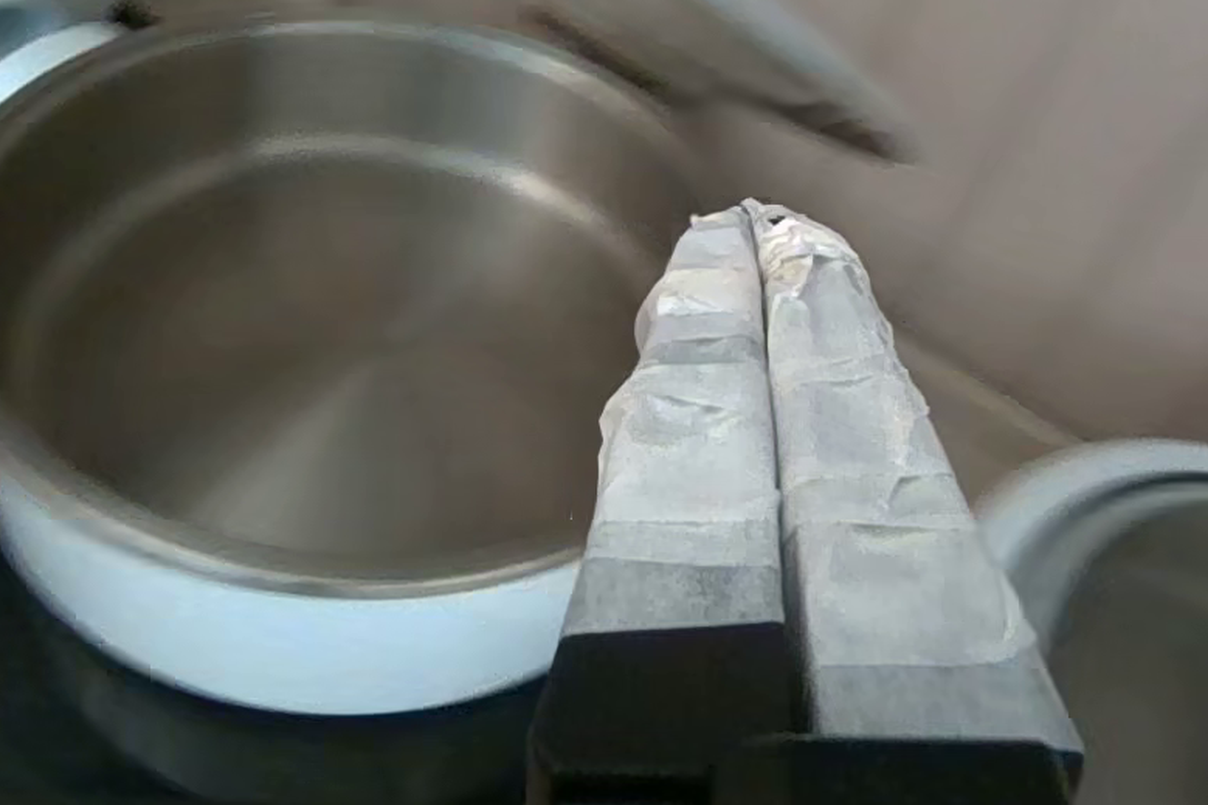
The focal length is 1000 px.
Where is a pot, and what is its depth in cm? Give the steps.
Pixel: (301, 348)
Edges: (130, 759), (373, 19)
Size in the image = sqrt((373 - 130)^2 + (759 - 19)^2) = 779 px
True size ≈ 34.3 cm
Depth = focal length * true size / size in the image = 1000 * 34.3 / 779 = 44.0 cm
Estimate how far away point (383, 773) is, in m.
0.365
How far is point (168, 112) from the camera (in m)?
0.459
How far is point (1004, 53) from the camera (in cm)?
46.2
